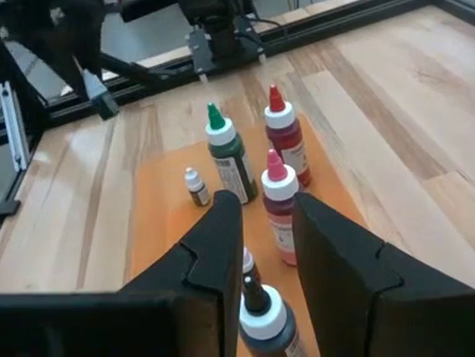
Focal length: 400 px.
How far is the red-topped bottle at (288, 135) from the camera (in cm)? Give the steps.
Real size ≈ 3.1 cm
Opposite edges: (269, 140), (300, 132)
Size in the image = √((300 − 269)² + (140 − 132)²) = 32 px
Depth = focal length × real size ÷ size in the image = 400 × 3.1 ÷ 32 = 38.8 cm
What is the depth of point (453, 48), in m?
0.563
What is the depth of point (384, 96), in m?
0.520
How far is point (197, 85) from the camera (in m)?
0.696
